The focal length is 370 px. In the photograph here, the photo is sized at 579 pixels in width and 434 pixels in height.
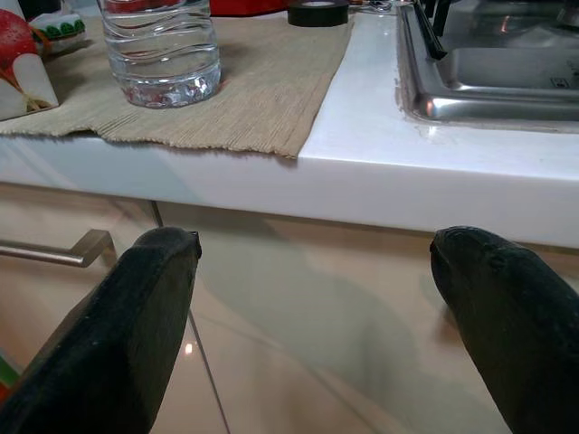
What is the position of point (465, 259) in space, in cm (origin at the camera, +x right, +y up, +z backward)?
(4.2, -1.1, -8.6)

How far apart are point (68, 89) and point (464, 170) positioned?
10.08 inches

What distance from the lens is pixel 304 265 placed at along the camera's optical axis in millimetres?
227

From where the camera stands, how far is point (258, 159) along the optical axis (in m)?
0.17

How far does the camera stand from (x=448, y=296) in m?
0.10

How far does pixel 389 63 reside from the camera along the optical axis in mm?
279

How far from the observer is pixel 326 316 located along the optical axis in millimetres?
254

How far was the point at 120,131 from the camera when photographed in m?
0.19

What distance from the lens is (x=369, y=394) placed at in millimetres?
305

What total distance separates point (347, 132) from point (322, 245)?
6.7cm

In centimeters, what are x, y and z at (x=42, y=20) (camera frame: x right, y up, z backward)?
(-21.6, 16.8, -31.9)

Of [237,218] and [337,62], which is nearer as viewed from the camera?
[237,218]

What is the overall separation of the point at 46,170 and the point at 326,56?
21.9cm

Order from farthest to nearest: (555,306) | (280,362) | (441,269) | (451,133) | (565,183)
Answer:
1. (280,362)
2. (451,133)
3. (565,183)
4. (441,269)
5. (555,306)

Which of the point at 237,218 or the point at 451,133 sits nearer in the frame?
the point at 451,133

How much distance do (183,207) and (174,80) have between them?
74 millimetres

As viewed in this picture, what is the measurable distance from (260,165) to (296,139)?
0.02 m

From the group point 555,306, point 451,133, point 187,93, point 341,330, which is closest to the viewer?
point 555,306

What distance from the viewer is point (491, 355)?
0.08 metres

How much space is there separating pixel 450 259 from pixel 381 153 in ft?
0.27

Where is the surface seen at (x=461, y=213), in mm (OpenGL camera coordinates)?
(78, -1, -163)

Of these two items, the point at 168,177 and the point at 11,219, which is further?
the point at 11,219

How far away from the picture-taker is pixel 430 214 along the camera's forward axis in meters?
0.17
